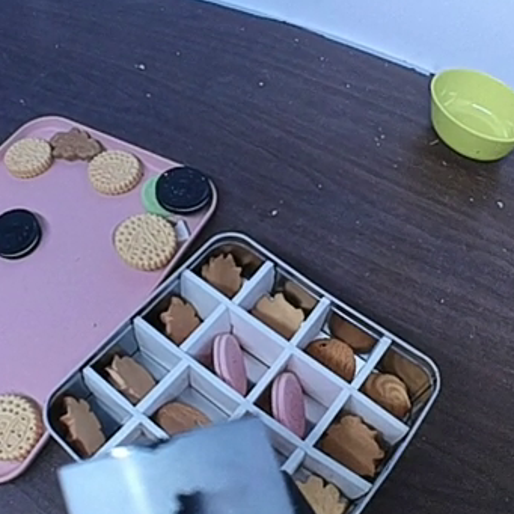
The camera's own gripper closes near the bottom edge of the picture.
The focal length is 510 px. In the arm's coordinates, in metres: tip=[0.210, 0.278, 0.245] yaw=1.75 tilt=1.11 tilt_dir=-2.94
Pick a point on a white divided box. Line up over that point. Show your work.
White divided box: pixel (183, 373)
Going straight down, the gripper lands at: (193, 493)
Gap right in the picture ≈ -0.015 m
Gap up in the picture ≈ 0.103 m
Picture right, in the arm's axes = (cos(yaw), sin(yaw)) = (cos(1.75), sin(1.75)) = (-0.178, 0.984)
Picture up, in the arm's axes = (-sin(yaw), cos(yaw)) = (-0.984, -0.178)
Move = gap right × picture right + gap up × picture up = -0.015 × (-0.178, 0.984) + 0.103 × (-0.984, -0.178) = (-0.099, -0.033) m
New position = tip + move = (0.210, 0.278) + (-0.099, -0.033) = (0.111, 0.245) m
Length of the move = √((-0.099)² + (-0.033)²) = 0.104 m
Lined up before the move (within 0.02 m)? 0.104 ≥ 0.02, so no
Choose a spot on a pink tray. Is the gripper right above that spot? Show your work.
Pink tray: pixel (5, 327)
Going straight down, the gripper lands at: (193, 493)
Gap right in the picture ≈ -0.153 m
Gap up in the picture ≈ 0.157 m
Picture right, in the arm's axes = (cos(yaw), sin(yaw)) = (cos(1.75), sin(1.75)) = (-0.178, 0.984)
Picture up, in the arm's axes = (-sin(yaw), cos(yaw)) = (-0.984, -0.178)
Move = gap right × picture right + gap up × picture up = -0.153 × (-0.178, 0.984) + 0.157 × (-0.984, -0.178) = (-0.127, -0.178) m
New position = tip + move = (0.210, 0.278) + (-0.127, -0.178) = (0.083, 0.100) m
Length of the move = √((-0.127)² + (-0.178)²) = 0.219 m
Lined up (within 0.02 m)? 0.219 ≥ 0.02, so no
